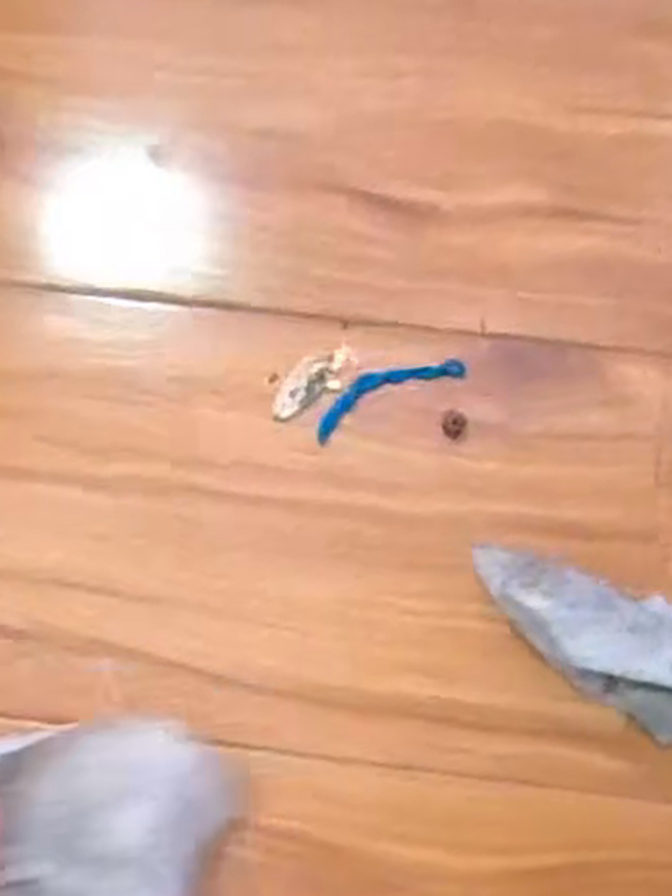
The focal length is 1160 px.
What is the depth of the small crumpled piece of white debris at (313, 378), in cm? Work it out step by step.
Opposite edges: (270, 408), (355, 355)
Actual size ≈ 3.4 cm
Size in pixels = √((355 - 270)² + (408 - 355)²) = 100 px
Distance from the camera = focal length · actual size / size in pixels = 1160 · 3.4 / 100 = 39.4 cm
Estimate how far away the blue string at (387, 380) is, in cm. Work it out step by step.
Opposite edges: (316, 433), (465, 362)
Actual size ≈ 5.6 cm
Size in pixels = √((465 - 316)² + (433 - 362)²) = 165 px
Distance from the camera = focal length · actual size / size in pixels = 1160 · 5.6 / 165 = 39.4 cm
